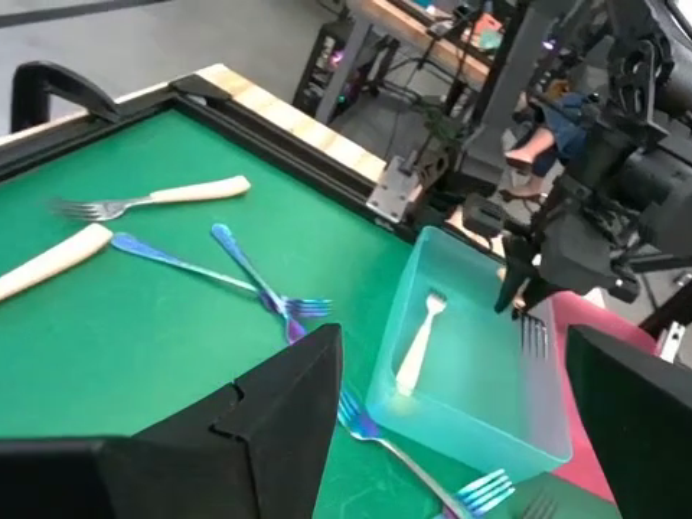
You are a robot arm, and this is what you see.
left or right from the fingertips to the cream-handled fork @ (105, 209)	left
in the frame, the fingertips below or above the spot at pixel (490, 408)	above
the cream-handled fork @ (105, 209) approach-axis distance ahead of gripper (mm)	319
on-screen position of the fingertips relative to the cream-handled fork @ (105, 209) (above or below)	below
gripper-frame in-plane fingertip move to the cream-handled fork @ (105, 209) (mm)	left: 293, down: 43
